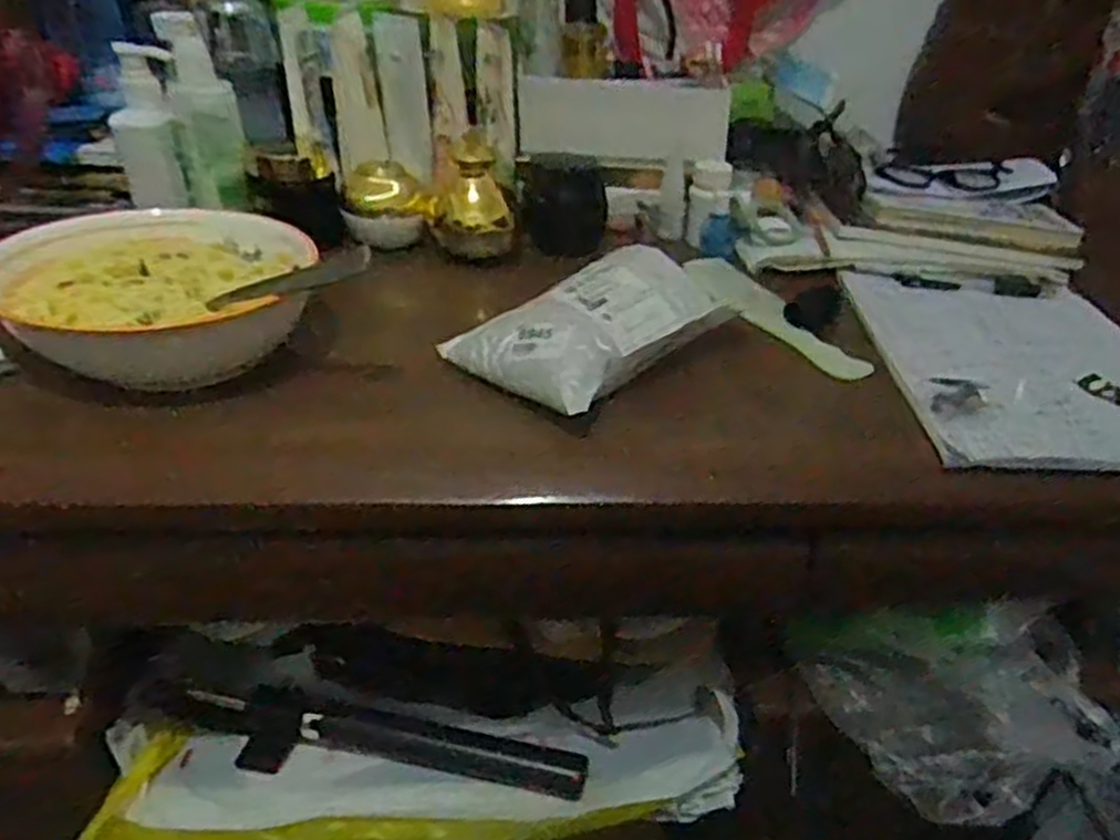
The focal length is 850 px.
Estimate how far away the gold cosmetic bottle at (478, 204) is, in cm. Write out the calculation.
Edge pixels: (459, 137), (500, 259)
Real span ≈ 10.4 cm
Span in pixels = sqrt((500 - 459)^2 + (259 - 137)^2) = 129 px
Depth = focal length * real span / span in pixels = 850 * 10.4 / 129 = 68.5 cm
